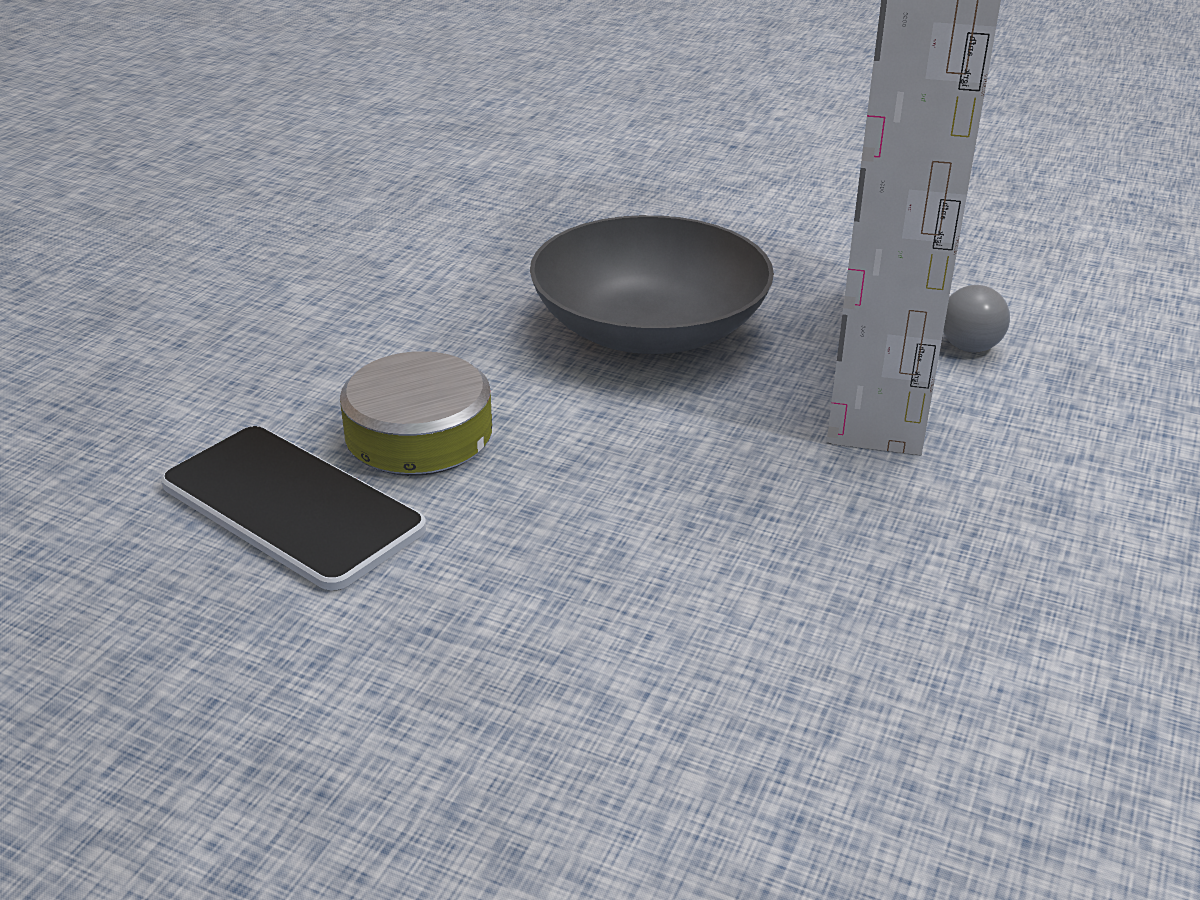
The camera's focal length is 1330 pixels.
Input: Does the gap between the lens and the can at (416, 413) exceed 40 inches?
Output: nope
Input: Which is nearer in depth, the bowl at (651, 282) or the phone at (295, 506)? Reply in plain English.
Output: Of the phone at (295, 506) and the bowl at (651, 282), the one nearer the lens is the phone.
Input: Work out which of the point at (698, 196) and the ball at (976, 318) is closer to the camera. Reply in plain English.
Output: Between the point at (698, 196) and the ball at (976, 318), the one that comes first in depth is the ball at (976, 318).
Input: Let me know the depth of the point at (931, 382). I need it in inches. Reply in plain English.
Output: The z-distance from the camera to the point at (931, 382) is 28.9 inches.
